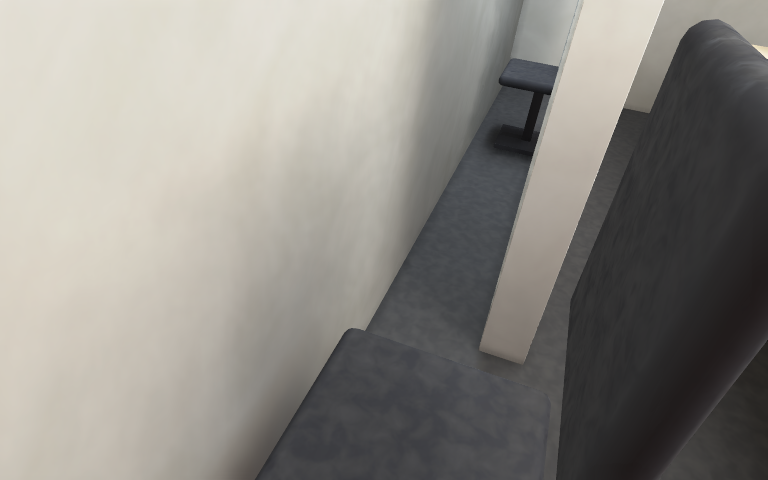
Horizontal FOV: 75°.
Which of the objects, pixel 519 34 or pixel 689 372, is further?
pixel 519 34

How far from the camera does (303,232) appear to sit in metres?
1.00

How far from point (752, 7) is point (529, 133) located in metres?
1.91

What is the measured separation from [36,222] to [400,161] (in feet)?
4.08

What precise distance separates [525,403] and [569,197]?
60.4 centimetres

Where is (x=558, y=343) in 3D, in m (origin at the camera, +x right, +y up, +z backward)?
(0.644, -0.382, -1.840)

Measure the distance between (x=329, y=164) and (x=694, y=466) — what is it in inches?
55.11

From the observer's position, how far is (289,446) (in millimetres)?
895

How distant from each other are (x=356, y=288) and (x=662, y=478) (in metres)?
1.04

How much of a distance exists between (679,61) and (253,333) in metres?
0.77

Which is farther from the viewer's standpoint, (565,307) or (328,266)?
(565,307)

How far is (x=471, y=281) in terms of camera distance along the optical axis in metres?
2.08

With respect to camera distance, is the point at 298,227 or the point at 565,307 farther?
the point at 565,307

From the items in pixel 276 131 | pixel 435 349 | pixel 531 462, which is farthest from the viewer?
pixel 435 349

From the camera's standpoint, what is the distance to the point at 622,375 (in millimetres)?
465

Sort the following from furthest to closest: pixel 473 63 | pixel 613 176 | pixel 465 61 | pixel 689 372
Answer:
pixel 613 176
pixel 473 63
pixel 465 61
pixel 689 372

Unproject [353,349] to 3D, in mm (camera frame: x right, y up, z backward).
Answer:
(-67, -240, -1094)

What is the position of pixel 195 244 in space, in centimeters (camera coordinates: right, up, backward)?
(-25.1, -0.6, -66.3)

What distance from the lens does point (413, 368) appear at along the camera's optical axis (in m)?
1.07

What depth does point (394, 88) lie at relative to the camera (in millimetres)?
1317

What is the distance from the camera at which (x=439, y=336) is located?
5.943ft

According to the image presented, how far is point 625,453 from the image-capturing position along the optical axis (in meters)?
0.44

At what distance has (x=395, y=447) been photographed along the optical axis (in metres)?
0.91
